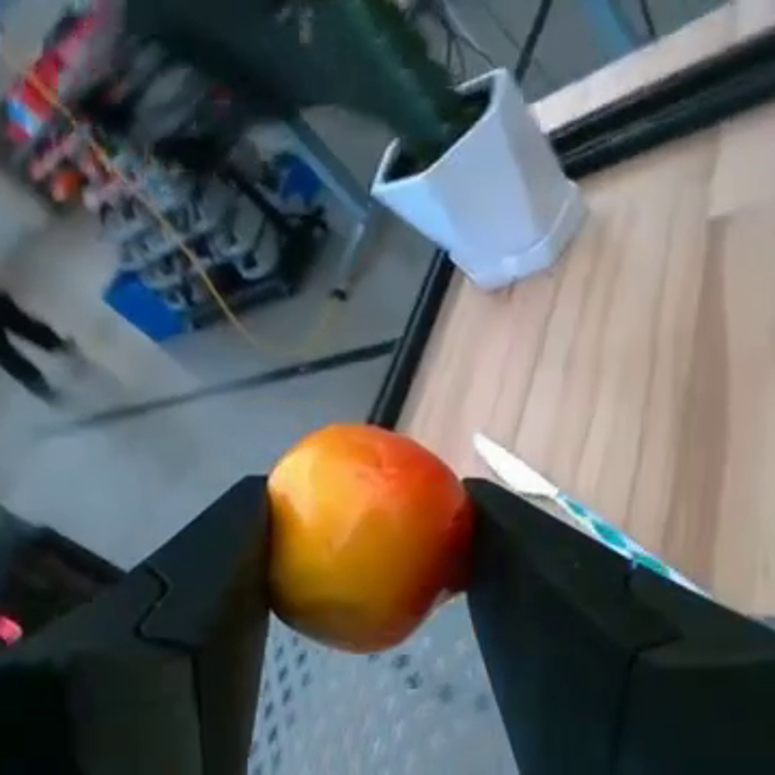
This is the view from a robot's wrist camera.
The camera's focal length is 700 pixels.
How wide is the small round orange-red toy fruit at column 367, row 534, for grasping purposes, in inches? 1.0
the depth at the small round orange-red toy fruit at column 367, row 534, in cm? 8.6
